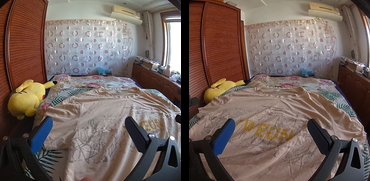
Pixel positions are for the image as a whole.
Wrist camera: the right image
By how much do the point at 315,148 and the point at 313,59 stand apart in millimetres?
2066

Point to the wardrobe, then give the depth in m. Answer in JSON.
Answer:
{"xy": [202, 55], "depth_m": 0.574}

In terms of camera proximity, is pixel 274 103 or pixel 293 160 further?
pixel 274 103

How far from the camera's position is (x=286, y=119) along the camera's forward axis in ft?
0.817

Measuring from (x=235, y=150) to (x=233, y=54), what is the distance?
1.276 m

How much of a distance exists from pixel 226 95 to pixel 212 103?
0.312ft

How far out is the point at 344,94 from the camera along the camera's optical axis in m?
1.478

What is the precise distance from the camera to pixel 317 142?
0.241ft

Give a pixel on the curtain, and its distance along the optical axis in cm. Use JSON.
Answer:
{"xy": [291, 47], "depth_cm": 187.0}

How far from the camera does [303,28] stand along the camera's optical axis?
1.588 m

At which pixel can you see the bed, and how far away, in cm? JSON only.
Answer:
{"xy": [341, 100], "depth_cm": 32.9}

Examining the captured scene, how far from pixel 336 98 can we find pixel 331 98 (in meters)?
0.028

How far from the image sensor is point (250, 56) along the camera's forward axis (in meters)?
2.150

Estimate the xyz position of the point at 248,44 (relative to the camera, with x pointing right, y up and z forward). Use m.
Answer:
(-0.811, 1.276, 2.008)

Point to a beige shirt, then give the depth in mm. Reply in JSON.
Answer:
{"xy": [271, 111], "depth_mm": 289}

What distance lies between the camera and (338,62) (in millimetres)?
1698

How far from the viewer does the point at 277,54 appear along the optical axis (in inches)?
78.84

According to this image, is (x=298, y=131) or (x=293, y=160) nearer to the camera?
(x=293, y=160)

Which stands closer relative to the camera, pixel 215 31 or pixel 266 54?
pixel 215 31

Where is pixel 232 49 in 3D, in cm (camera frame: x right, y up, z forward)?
(-66.4, 60.5, 100.8)

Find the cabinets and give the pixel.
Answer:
(362, 89)

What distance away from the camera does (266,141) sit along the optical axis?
181 mm
